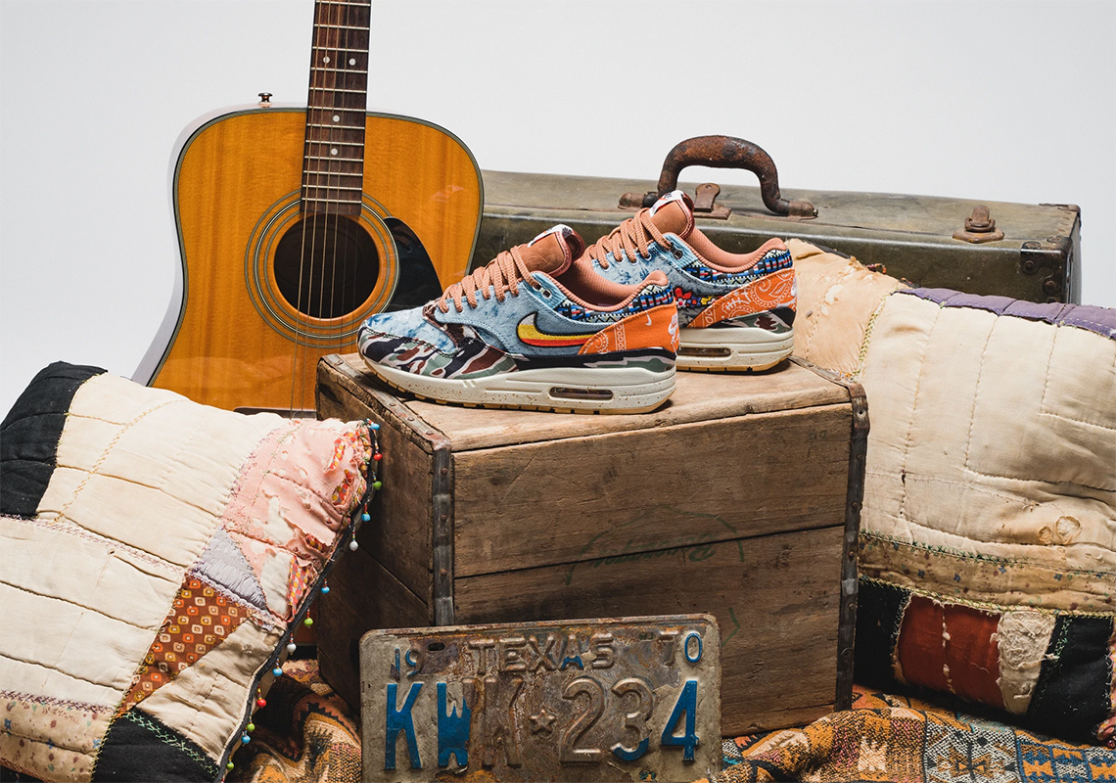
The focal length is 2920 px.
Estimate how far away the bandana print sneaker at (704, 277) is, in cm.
272.2
